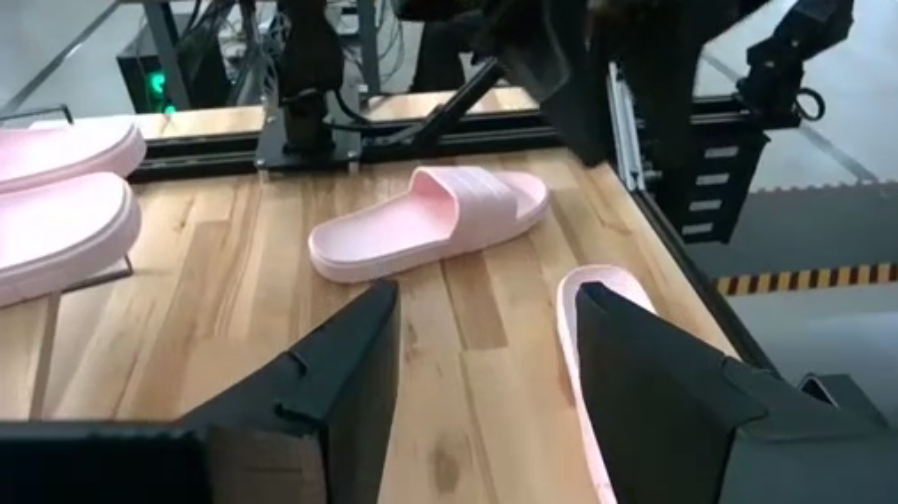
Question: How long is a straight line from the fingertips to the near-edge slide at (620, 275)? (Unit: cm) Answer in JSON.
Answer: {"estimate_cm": 42}

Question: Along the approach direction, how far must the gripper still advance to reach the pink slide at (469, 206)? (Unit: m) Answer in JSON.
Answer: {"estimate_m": 0.43}

